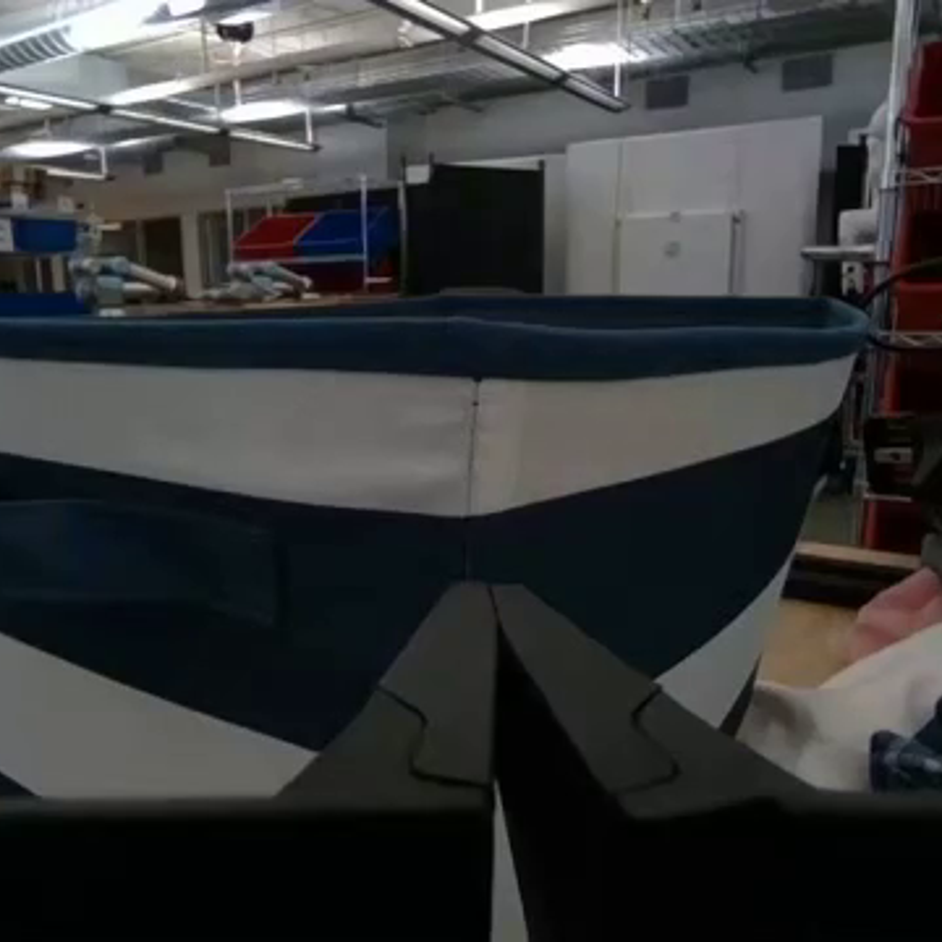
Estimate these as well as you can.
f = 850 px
Operator: By how much should the gripper move forward to bring its tips level with the white garment at (x=812, y=728)?
A. 0.130 meters
B. 0.262 meters
Robot: B
Operator: Measure the sideways offset of the white garment at (x=812, y=728) from the jaws.
A. 0.185 meters to the right
B. 0.185 meters to the left
Robot: A
Operator: Gripper frame: the white garment at (x=812, y=728)'s up/down offset from the tool axis?
A. 0.210 meters up
B. 0.210 meters down
Robot: B
